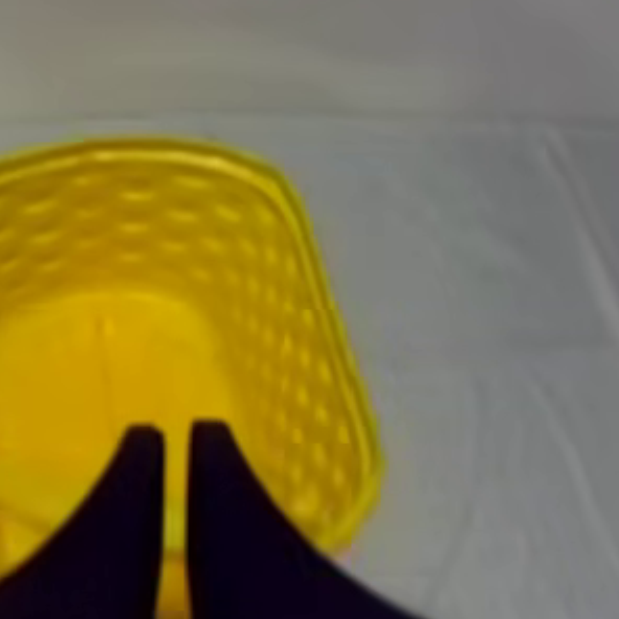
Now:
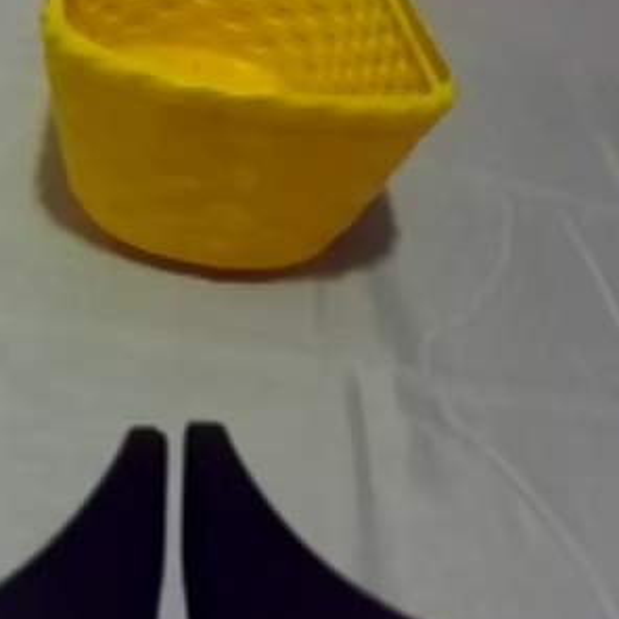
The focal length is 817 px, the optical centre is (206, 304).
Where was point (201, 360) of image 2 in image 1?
out of view
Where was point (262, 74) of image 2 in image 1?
[170, 301]
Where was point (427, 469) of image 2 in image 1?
out of view
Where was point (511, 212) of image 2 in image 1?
[476, 412]
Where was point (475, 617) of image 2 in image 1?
out of view
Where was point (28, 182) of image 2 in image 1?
out of view
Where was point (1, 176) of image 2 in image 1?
out of view
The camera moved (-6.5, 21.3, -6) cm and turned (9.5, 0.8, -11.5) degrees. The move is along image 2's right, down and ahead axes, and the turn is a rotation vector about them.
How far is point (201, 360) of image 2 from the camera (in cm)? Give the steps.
In image 1: out of view, so can't triangulate
Estimated depth ≈ 34.3 cm
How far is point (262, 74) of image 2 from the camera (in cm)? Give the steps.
In image 1: (170, 301)
Lens distortion: too large to triangulate
Estimated depth ≈ 50.0 cm
